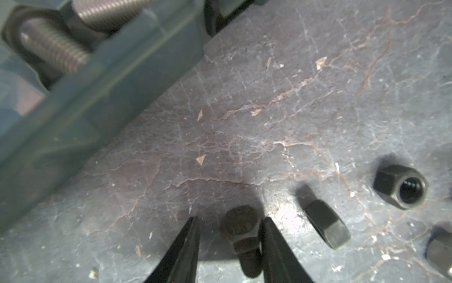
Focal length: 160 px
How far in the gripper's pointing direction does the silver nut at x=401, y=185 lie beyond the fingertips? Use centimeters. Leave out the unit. 1.0
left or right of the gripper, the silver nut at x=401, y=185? right
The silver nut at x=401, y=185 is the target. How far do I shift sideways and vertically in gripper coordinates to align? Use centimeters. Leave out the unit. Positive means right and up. [10.5, 2.1]
